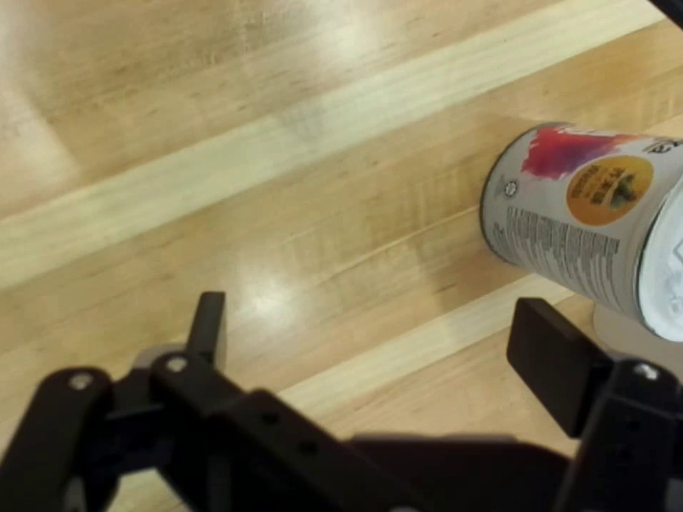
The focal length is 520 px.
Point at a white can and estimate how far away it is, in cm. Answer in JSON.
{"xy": [605, 201], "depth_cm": 19.5}
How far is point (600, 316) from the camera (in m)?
0.308
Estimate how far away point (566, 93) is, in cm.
25.6
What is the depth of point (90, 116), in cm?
20.0
